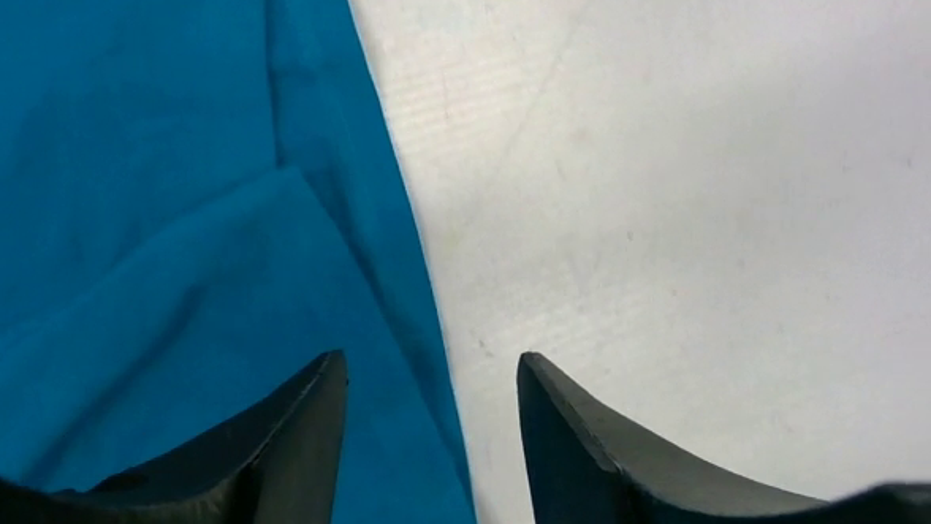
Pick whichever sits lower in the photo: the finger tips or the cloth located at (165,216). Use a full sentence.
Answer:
In the photo, the finger tips appear lower than the cloth located at (165,216).
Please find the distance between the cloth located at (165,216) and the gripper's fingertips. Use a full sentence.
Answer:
The straight-line distance between the gripper tips and the cloth located at (165,216) is 0.112 m.
